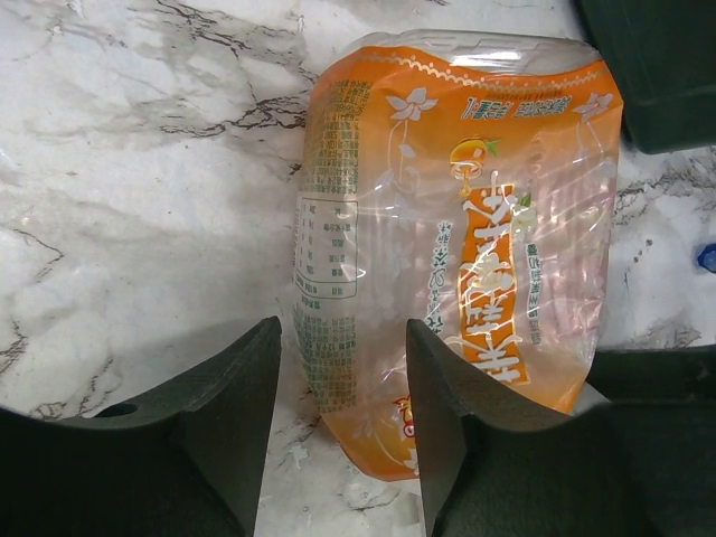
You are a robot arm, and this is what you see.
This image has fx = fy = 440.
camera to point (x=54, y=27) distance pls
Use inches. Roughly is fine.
5in
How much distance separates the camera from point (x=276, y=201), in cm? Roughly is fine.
17cm
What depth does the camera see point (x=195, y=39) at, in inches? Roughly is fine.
6in
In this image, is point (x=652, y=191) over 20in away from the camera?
no
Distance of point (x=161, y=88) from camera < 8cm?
no
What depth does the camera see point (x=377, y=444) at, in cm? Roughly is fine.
14cm
